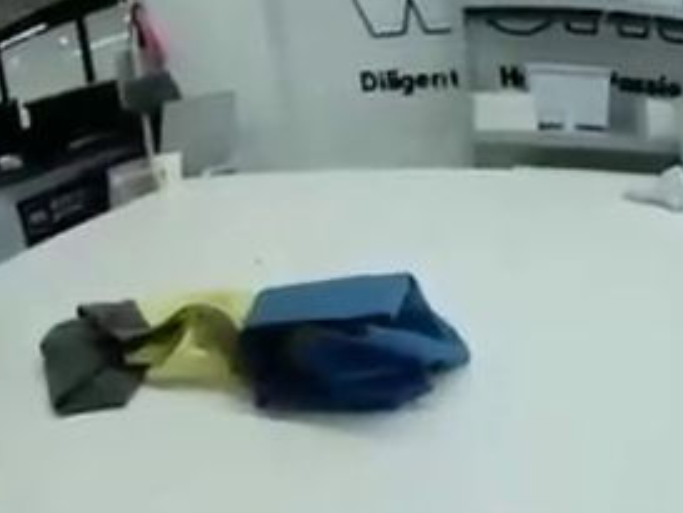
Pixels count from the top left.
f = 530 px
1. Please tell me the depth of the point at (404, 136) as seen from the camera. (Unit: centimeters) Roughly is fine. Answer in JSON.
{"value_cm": 278}
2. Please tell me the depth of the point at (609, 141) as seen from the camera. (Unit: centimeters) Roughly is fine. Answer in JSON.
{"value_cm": 196}
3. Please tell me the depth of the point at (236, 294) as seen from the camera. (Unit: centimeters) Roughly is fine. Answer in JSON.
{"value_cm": 45}
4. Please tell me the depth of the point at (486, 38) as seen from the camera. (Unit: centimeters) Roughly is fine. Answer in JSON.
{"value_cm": 250}
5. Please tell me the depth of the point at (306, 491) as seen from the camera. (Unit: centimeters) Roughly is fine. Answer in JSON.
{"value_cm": 27}
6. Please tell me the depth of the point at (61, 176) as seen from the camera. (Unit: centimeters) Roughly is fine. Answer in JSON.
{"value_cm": 228}
